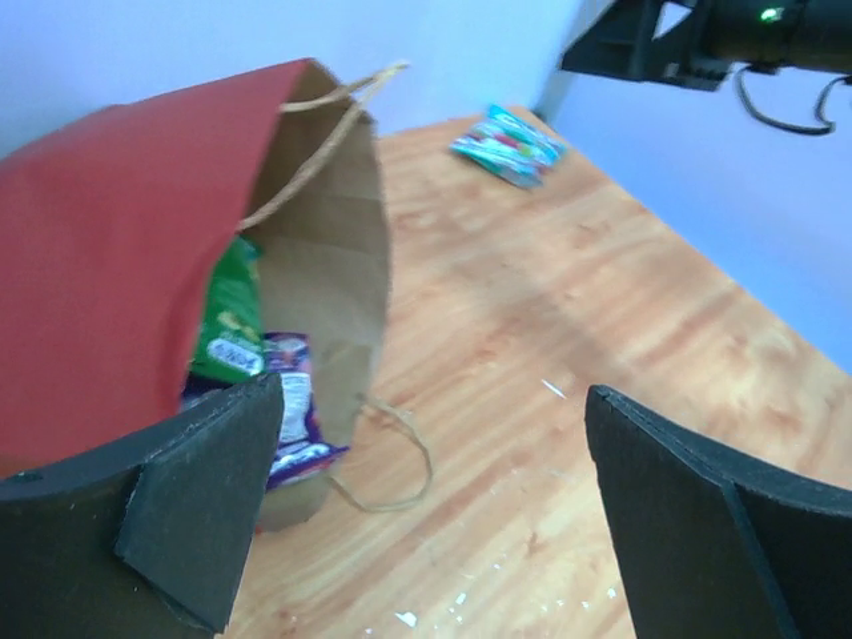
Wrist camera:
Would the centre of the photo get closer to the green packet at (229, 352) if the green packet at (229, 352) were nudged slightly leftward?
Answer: No
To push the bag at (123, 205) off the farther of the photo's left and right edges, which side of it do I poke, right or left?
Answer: Left
